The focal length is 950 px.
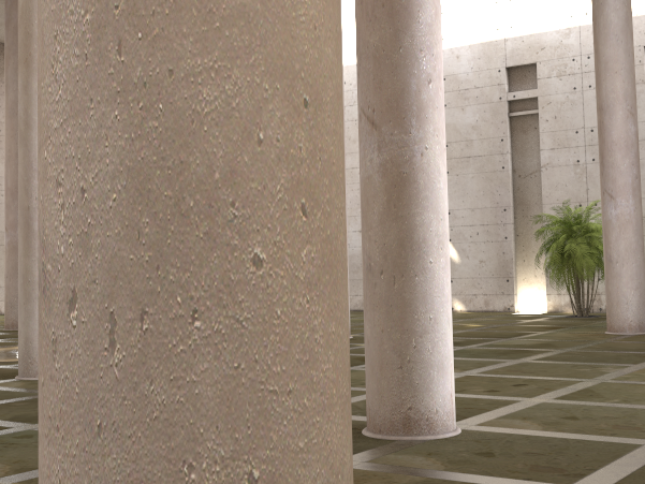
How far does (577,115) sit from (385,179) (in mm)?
20205

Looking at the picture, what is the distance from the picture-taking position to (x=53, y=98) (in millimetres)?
2274

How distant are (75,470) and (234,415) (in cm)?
39

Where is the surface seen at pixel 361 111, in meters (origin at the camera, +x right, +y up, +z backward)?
(0.35, 1.19, -8.60)

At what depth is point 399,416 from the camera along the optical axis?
829cm

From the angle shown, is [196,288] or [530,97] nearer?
[196,288]

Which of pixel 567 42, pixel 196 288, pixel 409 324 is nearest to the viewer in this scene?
pixel 196 288

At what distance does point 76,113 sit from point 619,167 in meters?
18.2

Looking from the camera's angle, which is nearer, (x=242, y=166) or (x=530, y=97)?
(x=242, y=166)

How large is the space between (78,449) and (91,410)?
0.32ft

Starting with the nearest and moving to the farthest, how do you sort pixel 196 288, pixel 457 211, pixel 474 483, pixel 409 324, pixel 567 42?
pixel 196 288, pixel 474 483, pixel 409 324, pixel 567 42, pixel 457 211

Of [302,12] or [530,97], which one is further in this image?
[530,97]

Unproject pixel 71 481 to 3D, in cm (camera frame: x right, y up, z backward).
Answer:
(-57, -54, -220)

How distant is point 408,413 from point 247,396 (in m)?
6.29

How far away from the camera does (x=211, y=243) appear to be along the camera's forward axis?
7.01 feet

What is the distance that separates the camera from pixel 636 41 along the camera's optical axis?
1030 inches

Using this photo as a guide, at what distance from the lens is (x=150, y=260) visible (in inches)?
83.8

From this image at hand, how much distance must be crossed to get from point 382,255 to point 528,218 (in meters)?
20.7

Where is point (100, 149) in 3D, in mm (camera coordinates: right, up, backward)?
(-507, 211, -2168)

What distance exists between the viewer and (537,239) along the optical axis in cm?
2542

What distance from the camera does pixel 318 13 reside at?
233 cm

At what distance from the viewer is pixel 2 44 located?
36764mm

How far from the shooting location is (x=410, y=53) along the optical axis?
329 inches
